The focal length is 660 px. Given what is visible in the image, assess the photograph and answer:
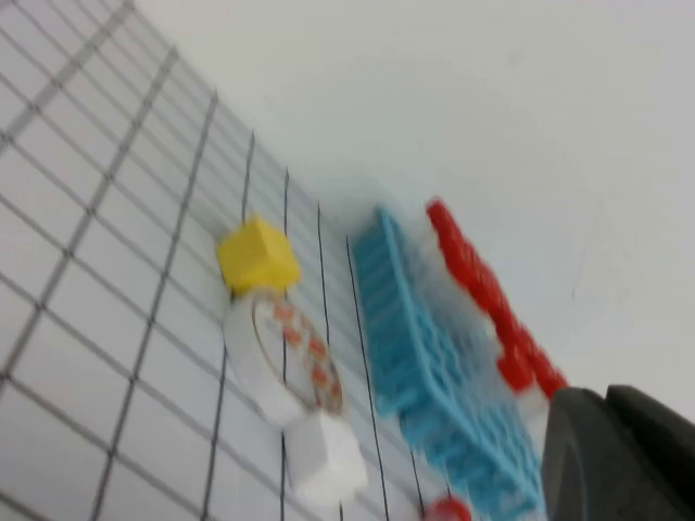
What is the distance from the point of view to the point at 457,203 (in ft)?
2.29

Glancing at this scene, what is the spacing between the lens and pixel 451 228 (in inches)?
23.45

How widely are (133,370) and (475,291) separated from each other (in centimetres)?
33.6

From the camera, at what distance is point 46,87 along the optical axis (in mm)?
362

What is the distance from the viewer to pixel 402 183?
0.68 metres

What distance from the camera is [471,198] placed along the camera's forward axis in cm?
69.7

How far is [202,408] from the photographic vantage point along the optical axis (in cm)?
31.3

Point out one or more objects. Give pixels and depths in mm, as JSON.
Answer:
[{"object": "rack", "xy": [418, 359], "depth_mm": 487}]

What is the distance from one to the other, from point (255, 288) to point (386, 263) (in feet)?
0.81

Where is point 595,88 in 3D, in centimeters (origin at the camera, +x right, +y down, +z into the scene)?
(23.6, -17.2, 64.1)

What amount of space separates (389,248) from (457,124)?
14.1 cm

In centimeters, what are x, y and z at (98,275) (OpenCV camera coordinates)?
(-11.6, 0.4, 30.6)

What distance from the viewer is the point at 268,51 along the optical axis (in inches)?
23.42

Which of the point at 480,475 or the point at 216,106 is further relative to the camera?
the point at 216,106

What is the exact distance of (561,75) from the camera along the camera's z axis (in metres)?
0.63

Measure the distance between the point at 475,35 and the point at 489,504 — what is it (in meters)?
0.41

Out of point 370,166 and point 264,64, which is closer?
point 264,64

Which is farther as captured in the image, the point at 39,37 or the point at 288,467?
the point at 39,37
